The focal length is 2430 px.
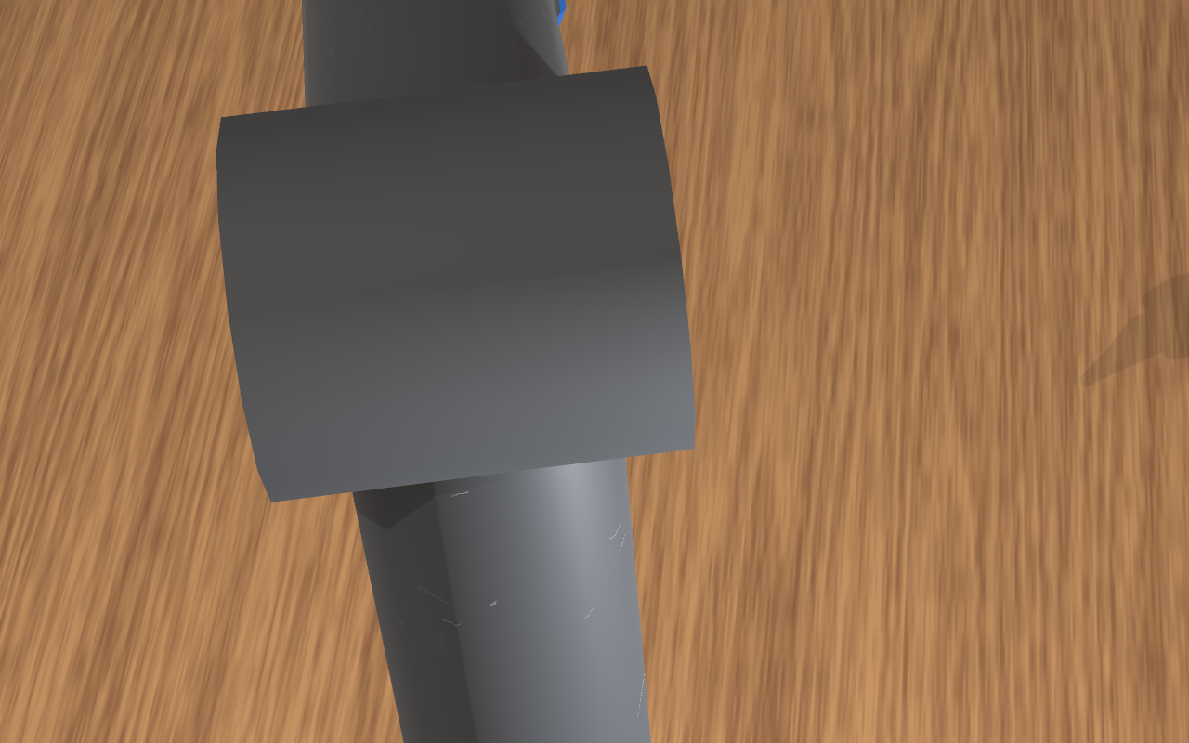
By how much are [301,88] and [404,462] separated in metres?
1.671

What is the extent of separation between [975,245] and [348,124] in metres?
1.531

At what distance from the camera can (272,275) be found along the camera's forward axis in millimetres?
601

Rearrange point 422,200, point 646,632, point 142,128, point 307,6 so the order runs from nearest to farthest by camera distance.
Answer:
point 422,200
point 307,6
point 646,632
point 142,128

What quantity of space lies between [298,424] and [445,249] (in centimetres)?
5.8

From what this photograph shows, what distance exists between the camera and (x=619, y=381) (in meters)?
0.614

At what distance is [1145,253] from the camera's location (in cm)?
208.8

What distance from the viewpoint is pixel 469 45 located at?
0.679m

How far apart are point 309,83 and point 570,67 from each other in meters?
1.559

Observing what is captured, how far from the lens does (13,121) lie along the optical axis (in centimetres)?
225.4

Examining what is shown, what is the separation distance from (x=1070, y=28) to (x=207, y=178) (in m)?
0.806

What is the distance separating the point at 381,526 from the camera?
2.227 ft

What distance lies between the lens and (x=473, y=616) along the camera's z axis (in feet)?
2.259

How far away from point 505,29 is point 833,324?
1385 mm

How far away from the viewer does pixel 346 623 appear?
1.907 m

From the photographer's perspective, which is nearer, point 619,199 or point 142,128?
point 619,199

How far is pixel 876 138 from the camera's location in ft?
7.164

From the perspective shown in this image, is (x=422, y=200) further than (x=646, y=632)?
No

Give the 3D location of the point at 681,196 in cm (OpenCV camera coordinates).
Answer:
(7.7, -15.5, 215.5)

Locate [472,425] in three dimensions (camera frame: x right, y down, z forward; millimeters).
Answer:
(-31, 14, 618)

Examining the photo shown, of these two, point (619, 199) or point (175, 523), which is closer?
point (619, 199)

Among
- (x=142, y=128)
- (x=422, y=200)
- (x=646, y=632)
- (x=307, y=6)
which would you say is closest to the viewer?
(x=422, y=200)

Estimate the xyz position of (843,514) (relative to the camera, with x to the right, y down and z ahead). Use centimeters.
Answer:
(19.9, 11.5, 194.4)
